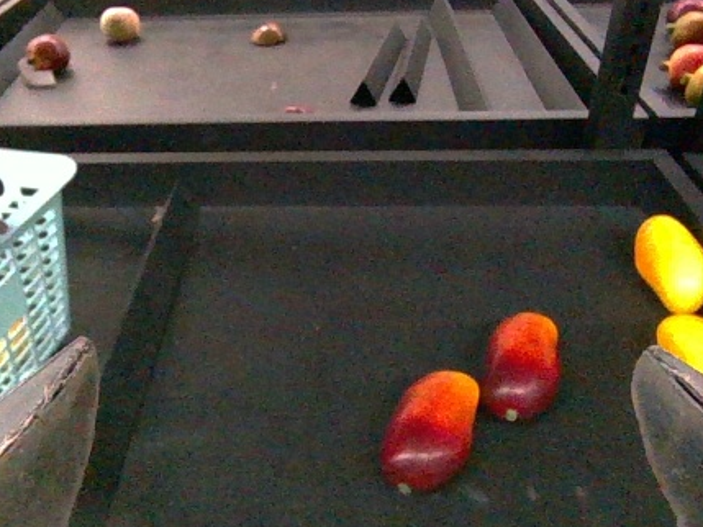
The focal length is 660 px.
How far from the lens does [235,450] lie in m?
0.559

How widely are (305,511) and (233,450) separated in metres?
0.084

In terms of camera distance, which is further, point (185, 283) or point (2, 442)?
point (185, 283)

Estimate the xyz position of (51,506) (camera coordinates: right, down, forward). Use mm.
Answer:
(-39, 31, 84)

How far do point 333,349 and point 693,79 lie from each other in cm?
81.9

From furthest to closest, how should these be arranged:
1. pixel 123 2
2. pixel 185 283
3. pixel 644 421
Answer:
pixel 123 2, pixel 185 283, pixel 644 421

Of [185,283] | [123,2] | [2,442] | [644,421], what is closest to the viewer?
[2,442]

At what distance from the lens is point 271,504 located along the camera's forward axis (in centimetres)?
52.2

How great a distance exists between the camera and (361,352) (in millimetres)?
649

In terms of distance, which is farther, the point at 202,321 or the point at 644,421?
the point at 202,321

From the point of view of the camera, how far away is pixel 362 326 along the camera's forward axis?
681 millimetres

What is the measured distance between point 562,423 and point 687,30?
39.96 inches

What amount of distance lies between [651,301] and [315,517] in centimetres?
43.0

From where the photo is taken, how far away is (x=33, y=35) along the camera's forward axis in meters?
1.354

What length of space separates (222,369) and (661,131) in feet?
2.200

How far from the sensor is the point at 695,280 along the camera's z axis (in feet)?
2.206

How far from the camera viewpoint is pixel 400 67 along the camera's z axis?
1.248 meters

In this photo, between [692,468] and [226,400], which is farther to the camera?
[226,400]

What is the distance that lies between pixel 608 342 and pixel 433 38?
2.980 ft

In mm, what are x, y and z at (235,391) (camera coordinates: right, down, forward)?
(-109, 119, 611)

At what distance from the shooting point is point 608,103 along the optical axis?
0.832 m

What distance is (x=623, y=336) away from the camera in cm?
67.1

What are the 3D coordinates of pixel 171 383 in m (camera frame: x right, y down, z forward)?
(-0.171, 0.114, 0.617)
